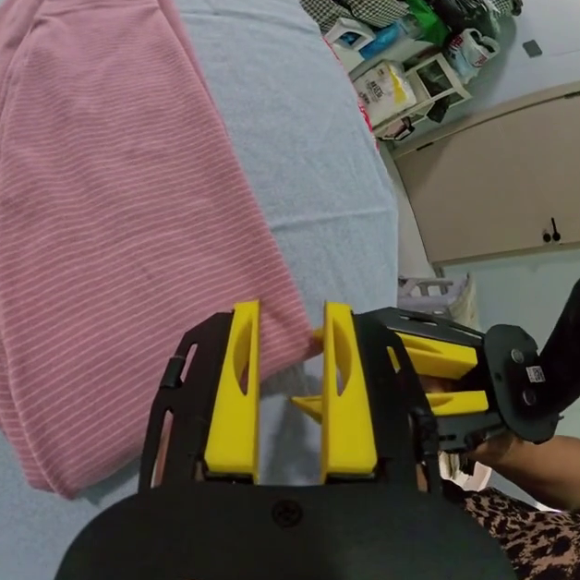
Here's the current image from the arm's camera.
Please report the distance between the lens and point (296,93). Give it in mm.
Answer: 267
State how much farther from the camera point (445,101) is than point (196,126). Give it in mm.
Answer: 1103
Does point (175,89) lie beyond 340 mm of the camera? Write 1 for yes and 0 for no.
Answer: 0
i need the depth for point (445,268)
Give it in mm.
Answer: 2192
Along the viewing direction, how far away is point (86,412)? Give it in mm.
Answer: 104
